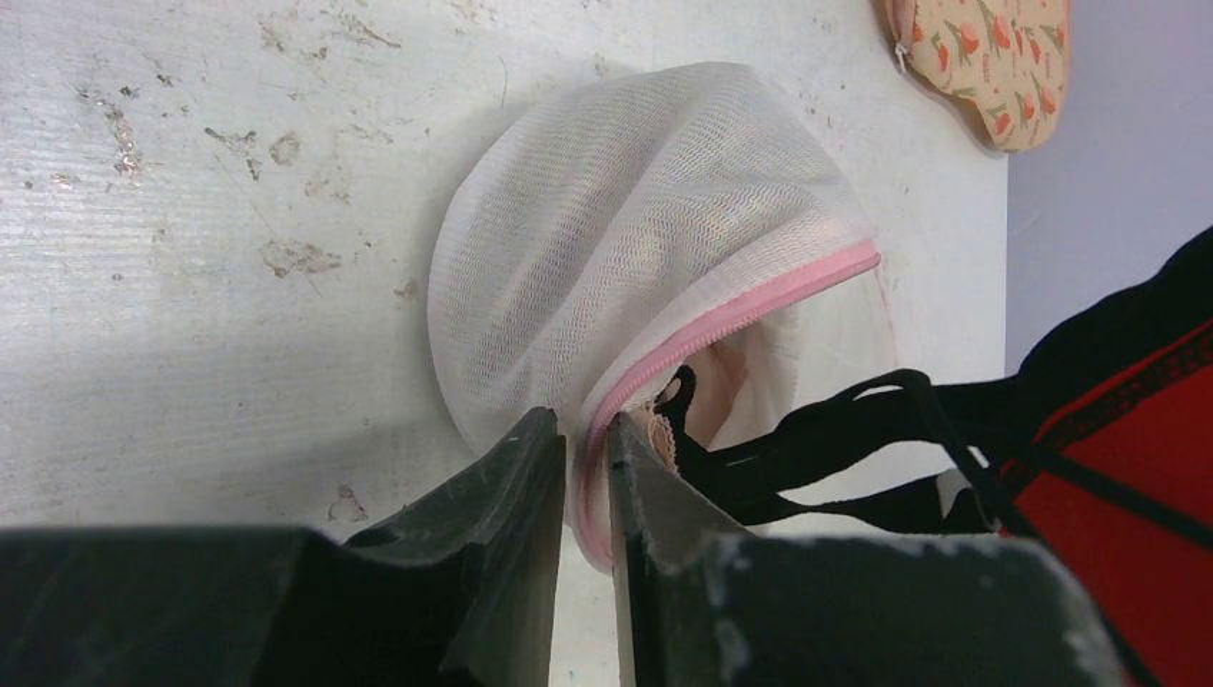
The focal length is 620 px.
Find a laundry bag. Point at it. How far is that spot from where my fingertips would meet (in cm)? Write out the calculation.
Where the fingertips would meet: pixel (581, 421), depth ≈ 14.9 cm
Laundry bag: pixel (630, 244), depth ≈ 15.8 cm
Forward = object depth - fingertip depth = 15.8 - 14.9 = 0.9 cm
Right of the fingertips ≈ 1.2 cm
Down from the fingertips ≈ -4.4 cm
Total distance = √(forward² + right² + down²) = √(0.9² + 1.2² + (-4.4)²) = 4.6 cm
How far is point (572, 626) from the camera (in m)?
0.262
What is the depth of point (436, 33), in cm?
21.1
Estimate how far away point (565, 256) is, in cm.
17.5
